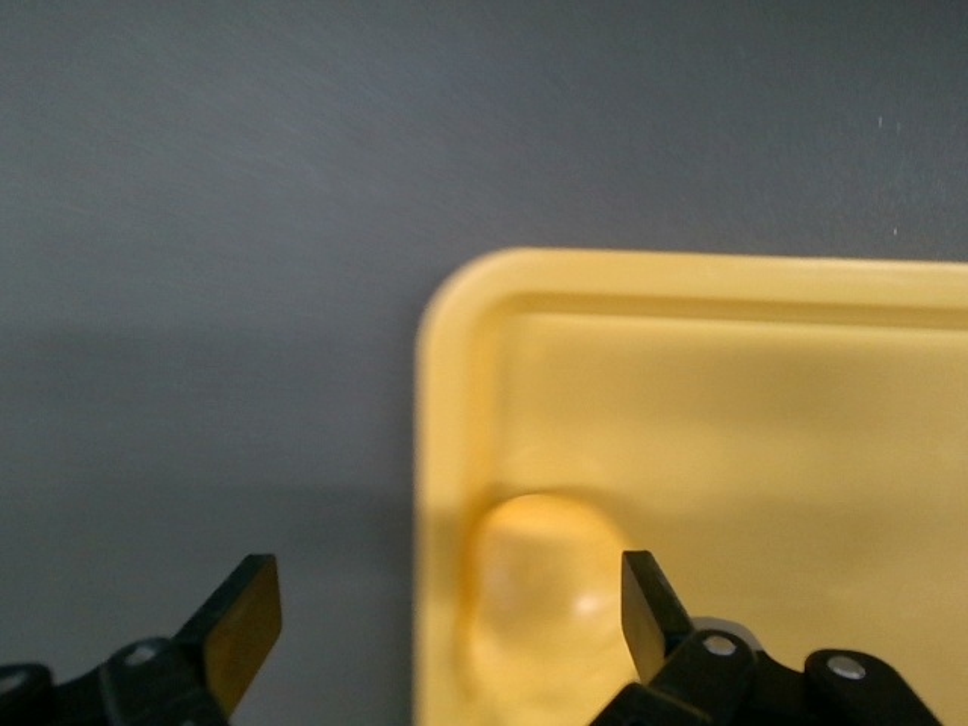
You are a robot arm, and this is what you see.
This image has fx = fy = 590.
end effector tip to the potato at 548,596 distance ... 4.4 cm.
